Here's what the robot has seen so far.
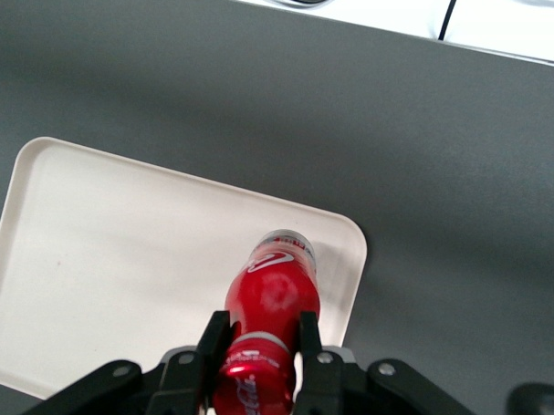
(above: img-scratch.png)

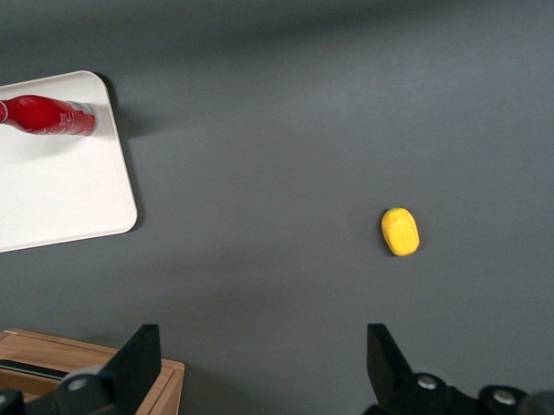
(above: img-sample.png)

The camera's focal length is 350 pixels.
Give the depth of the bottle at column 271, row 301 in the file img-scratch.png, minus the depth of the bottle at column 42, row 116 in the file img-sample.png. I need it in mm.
-303 mm.
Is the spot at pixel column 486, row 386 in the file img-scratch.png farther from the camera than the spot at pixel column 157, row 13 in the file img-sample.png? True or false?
False.
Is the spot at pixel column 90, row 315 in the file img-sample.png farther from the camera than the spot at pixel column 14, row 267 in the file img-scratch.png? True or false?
True.
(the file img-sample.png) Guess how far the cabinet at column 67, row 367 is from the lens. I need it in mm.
About 568 mm.
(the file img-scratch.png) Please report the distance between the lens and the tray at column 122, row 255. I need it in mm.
About 367 mm.
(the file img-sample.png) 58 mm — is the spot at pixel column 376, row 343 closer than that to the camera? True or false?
False.
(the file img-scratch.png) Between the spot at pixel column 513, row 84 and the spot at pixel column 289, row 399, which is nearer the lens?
The spot at pixel column 289, row 399.
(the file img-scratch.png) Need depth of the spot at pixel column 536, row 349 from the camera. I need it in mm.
About 319 mm.
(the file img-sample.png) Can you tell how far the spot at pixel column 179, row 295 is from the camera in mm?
About 622 mm.
